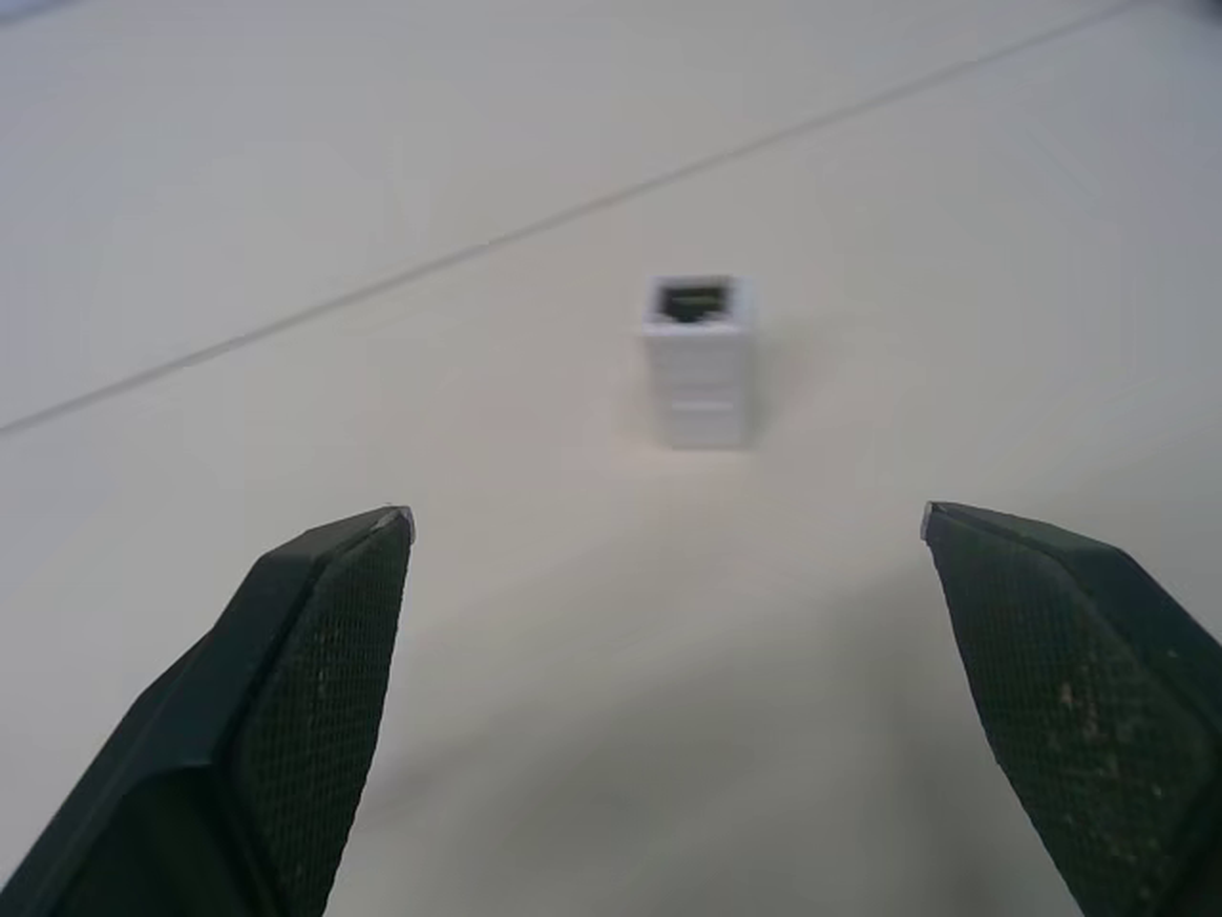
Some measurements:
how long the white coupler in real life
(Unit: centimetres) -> 3.6
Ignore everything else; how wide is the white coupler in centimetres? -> 2.1
